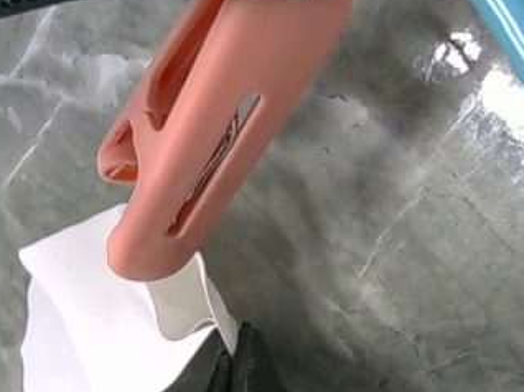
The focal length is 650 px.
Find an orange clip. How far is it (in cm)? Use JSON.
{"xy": [215, 134], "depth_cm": 8.6}
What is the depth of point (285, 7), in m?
0.073
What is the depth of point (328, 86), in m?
0.119
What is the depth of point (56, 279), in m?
0.200
